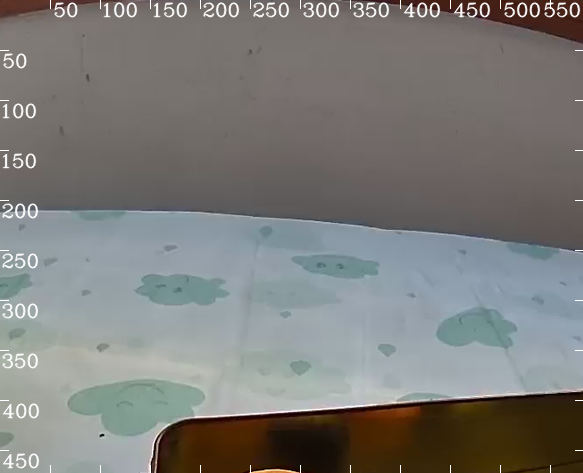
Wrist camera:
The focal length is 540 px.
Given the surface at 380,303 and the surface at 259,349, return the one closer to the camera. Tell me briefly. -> The surface at 259,349 is closest.
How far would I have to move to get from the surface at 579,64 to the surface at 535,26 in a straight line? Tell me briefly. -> It comes to 7.1 centimeters.
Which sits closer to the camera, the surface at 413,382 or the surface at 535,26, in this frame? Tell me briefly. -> It's the surface at 413,382.
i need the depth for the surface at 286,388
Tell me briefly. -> The surface at 286,388 sits about 27.7 centimeters away.
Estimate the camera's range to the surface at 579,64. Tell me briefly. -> Roughly 53.9 centimeters from the viewpoint.
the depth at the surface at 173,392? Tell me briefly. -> Roughly 26.6 centimeters from the viewpoint.
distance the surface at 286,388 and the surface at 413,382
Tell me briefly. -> Roughly 7.3 centimeters.
